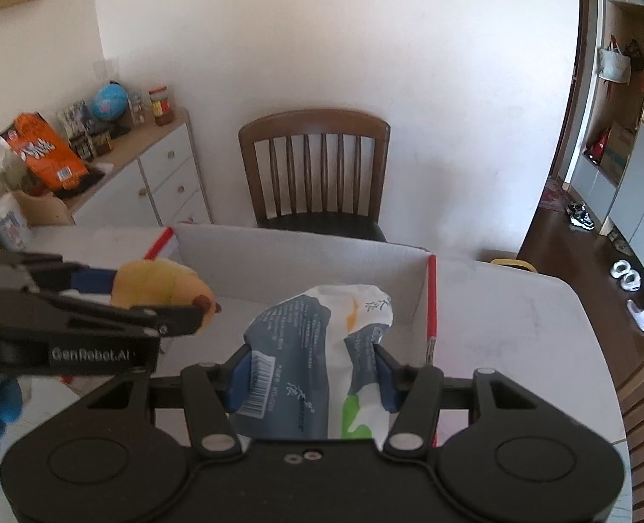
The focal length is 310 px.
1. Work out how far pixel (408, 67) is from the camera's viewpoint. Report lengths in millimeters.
780
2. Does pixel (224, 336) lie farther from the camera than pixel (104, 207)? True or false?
False.
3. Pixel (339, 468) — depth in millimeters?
49
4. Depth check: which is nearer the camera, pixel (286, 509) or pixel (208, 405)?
pixel (286, 509)
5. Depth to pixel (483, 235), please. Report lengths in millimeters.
1121
